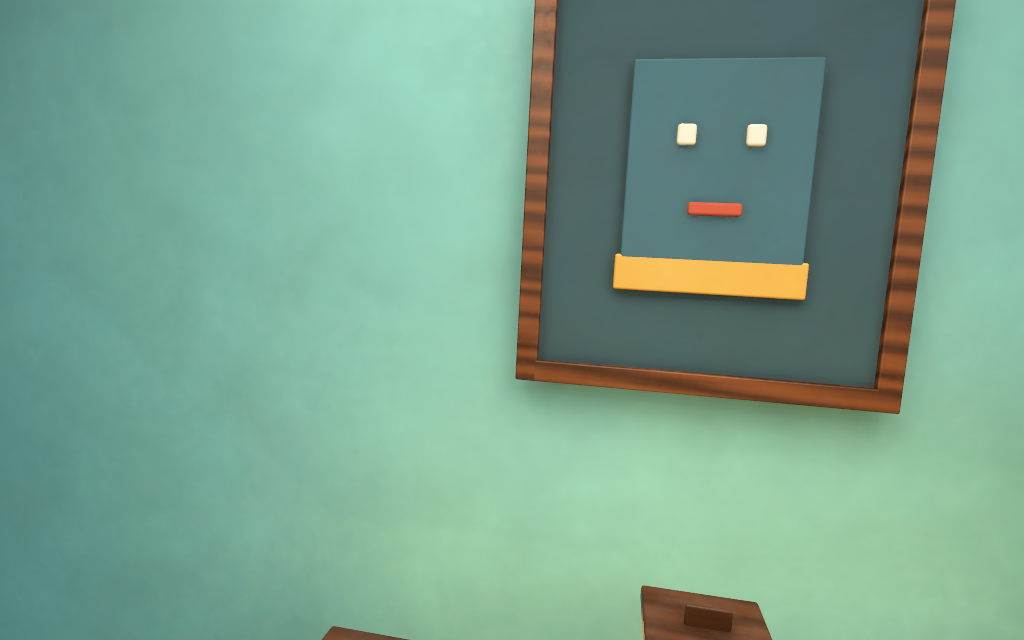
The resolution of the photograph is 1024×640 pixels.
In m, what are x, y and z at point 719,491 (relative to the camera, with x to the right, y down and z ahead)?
(0.453, 0.374, 1.231)

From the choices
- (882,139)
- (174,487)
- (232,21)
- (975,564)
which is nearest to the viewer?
(882,139)

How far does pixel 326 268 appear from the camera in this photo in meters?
1.34

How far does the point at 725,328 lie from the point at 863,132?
0.43 m

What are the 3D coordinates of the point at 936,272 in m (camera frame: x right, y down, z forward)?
(0.833, -0.093, 1.107)

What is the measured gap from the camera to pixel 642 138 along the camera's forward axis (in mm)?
1087

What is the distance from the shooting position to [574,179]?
114.2cm

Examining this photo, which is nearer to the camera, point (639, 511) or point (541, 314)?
point (541, 314)

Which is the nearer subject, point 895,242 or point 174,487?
point 895,242

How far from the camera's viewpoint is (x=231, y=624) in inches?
59.29

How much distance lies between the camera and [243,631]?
1.50 meters

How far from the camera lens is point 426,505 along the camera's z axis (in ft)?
4.47

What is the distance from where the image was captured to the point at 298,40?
129.5 centimetres

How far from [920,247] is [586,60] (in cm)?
71.3

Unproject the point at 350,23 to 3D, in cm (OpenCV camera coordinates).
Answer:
(-36.3, -66.6, 126.8)

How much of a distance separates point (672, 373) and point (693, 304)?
144 millimetres

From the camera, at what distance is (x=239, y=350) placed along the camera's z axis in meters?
1.41

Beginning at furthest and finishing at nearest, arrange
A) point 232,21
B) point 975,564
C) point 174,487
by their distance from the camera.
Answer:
1. point 174,487
2. point 232,21
3. point 975,564

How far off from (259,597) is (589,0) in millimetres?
1622

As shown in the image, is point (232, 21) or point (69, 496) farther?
point (69, 496)

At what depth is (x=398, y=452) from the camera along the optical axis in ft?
4.47

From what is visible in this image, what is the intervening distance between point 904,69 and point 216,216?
1489 mm

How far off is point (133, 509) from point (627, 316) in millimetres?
1411
